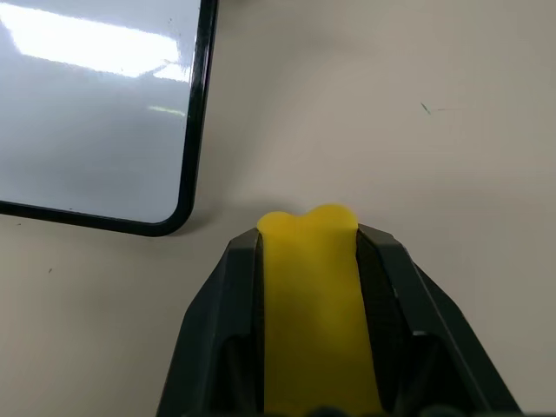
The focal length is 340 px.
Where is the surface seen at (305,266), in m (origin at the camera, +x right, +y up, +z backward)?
(0.008, -0.015, -0.088)

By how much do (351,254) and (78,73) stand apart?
9.5 cm

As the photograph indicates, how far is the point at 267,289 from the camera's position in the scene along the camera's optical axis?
8.6 cm

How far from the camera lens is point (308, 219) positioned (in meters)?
0.10

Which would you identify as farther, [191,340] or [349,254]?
[349,254]

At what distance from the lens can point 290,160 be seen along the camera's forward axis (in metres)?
0.13

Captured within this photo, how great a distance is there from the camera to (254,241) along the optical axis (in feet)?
0.28

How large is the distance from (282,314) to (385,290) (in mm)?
27

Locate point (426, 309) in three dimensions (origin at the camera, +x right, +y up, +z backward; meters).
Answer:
(0.029, -0.019, -0.064)

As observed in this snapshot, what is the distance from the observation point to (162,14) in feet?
0.32

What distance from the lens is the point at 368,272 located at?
8.0 cm

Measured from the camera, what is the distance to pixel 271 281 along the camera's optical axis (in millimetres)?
87

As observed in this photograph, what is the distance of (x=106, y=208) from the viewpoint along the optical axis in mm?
109

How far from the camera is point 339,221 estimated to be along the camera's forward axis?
0.09 meters

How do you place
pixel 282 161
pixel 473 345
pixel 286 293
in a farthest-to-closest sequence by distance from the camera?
1. pixel 282 161
2. pixel 286 293
3. pixel 473 345

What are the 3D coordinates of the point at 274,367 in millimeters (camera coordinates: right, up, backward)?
(0, -37, -79)

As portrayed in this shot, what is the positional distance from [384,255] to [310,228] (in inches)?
0.92

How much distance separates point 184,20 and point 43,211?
0.07 meters

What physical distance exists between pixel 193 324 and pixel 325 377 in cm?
3.3

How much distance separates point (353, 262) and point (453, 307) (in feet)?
0.09

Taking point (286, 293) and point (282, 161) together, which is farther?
point (282, 161)

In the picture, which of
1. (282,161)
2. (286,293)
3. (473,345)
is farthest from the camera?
(282,161)

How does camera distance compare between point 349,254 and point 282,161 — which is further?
point 282,161
